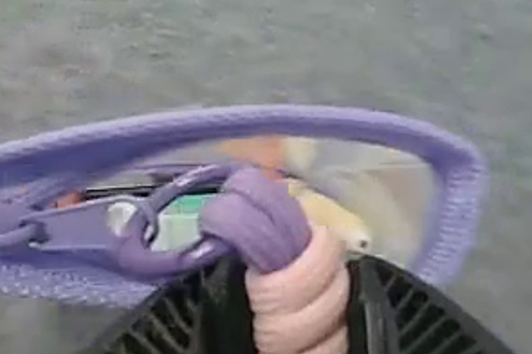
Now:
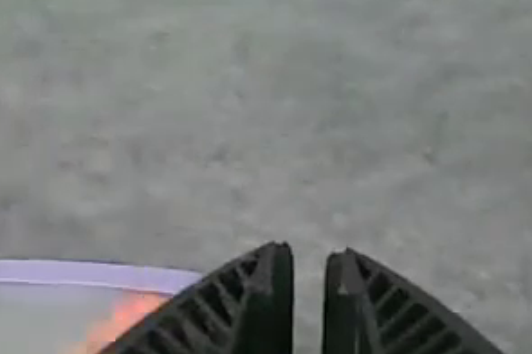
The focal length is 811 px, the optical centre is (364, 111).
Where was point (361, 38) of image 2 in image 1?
[417, 104]
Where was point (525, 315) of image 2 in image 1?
out of view
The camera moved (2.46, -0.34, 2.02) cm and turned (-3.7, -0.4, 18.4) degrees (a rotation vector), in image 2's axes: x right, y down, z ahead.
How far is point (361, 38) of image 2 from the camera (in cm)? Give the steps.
Same point in image 1: (417, 104)
Lens distortion: small
Without the rotation = (417, 104) rotated by (3.7, 0.4, -18.4) degrees = (409, 35)
Parallax in x = 409 - 361 = 48 px
Pixels from centre = 409 - 364 = 45 px
Depth = (focal length · move right - pixels from centre · move ahead) / parallax = (811 · 2.46 - 45 · 2.02) / 48 = (1995.06 - 90.9) / 48 = 1904.16 / 48 = 39.7 cm
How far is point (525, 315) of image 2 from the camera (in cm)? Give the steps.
Same point in image 1: out of view, so can't triangulate
Depth ≈ 28.5 cm
